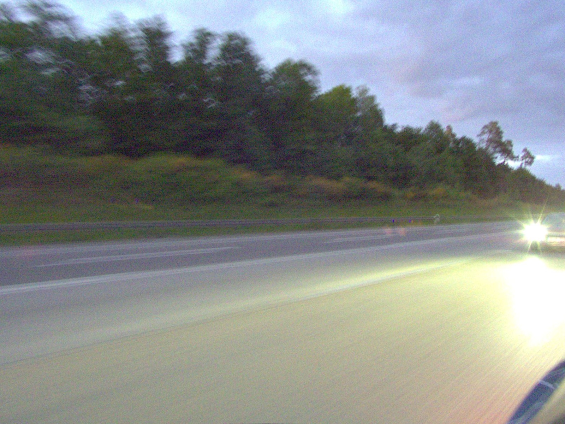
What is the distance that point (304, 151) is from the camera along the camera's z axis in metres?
46.6

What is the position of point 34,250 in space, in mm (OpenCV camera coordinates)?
(-9323, 1388, 12804)

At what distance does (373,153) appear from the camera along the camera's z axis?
56093 millimetres

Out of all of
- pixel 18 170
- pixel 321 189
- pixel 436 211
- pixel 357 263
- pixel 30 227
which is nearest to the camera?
pixel 357 263

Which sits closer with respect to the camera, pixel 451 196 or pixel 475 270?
pixel 475 270

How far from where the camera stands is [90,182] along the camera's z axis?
21668 mm

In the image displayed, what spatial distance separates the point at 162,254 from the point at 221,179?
1711 cm

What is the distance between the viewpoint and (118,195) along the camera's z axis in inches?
876

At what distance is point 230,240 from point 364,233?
967cm

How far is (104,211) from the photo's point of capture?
20.9 m

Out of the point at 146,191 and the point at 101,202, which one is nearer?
the point at 101,202

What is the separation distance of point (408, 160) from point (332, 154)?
2010 cm

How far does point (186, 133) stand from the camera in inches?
1389

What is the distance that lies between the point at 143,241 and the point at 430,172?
6581 cm

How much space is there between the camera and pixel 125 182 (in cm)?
2293

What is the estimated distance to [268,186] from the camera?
104 ft

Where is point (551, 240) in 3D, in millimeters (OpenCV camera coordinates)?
(10009, 1017, 13520)

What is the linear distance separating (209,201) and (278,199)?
7088mm

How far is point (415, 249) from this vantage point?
44.4 ft

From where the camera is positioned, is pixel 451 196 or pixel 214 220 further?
pixel 451 196

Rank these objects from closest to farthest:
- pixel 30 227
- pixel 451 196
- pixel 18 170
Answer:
pixel 30 227
pixel 18 170
pixel 451 196

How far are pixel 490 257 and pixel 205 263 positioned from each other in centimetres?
876

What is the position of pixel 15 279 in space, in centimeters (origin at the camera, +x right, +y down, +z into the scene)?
(-570, 139, 725)
